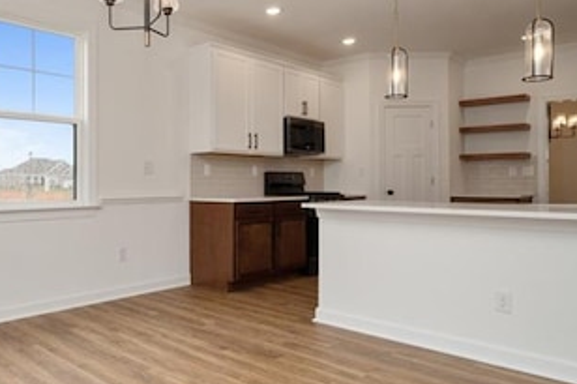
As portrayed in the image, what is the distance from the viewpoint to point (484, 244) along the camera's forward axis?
325 cm

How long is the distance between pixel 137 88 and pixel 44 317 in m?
2.24

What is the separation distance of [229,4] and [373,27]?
1814mm

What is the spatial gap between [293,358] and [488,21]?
14.5ft

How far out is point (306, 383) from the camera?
2696 mm

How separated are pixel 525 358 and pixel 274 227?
2.63m

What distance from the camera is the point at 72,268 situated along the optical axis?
153 inches

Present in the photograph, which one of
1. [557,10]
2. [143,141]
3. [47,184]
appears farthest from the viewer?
[557,10]

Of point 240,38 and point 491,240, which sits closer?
point 491,240

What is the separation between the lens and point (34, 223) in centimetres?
362

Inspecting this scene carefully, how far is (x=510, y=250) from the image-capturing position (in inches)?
125

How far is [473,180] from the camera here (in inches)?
293

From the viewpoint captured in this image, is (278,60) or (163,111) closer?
(163,111)

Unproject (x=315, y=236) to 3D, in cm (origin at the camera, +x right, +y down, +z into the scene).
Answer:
(24, 52, 587)

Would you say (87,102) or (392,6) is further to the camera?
(392,6)

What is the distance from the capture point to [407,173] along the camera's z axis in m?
6.98

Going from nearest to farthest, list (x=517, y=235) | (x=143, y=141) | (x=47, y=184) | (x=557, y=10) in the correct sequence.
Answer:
(x=517, y=235)
(x=47, y=184)
(x=143, y=141)
(x=557, y=10)

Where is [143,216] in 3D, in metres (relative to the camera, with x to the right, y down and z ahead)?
(-1.44, 0.24, 4.53)

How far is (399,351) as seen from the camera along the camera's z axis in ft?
10.9

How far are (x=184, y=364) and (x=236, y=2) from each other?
3.39 m

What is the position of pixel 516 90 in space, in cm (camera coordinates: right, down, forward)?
(284, -134, 705)

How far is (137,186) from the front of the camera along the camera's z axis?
14.7ft

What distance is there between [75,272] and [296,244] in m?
2.48
